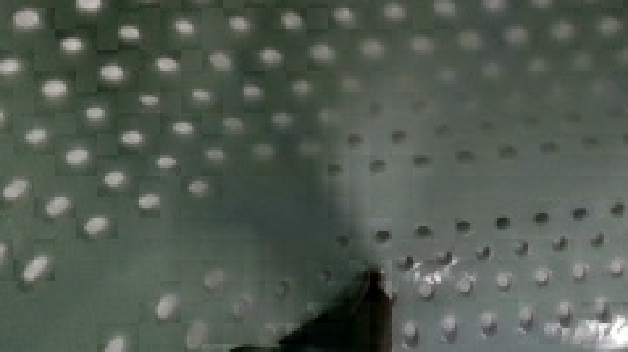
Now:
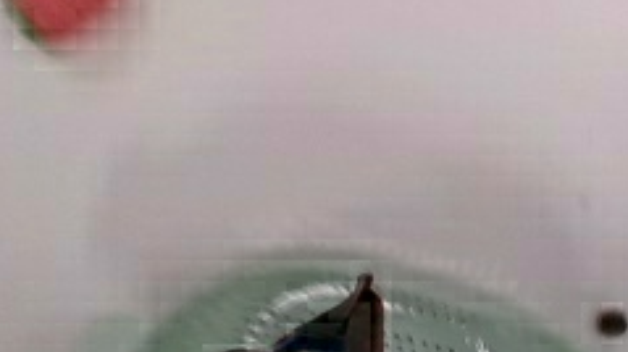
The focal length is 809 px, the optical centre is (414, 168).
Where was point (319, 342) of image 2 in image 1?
on the gripper
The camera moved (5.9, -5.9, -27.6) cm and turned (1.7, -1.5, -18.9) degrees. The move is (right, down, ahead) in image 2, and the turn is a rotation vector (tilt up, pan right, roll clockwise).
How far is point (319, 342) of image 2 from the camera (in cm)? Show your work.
In image 1: it moves with the camera, so can't triangulate
Depth by eye: about 12.9 cm
